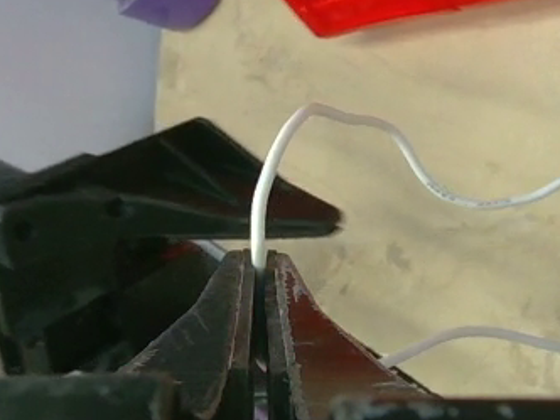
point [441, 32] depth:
15.3in
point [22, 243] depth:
8.8in
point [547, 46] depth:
13.0in
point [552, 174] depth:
13.2in
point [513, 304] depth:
14.1in
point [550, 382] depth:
13.4in
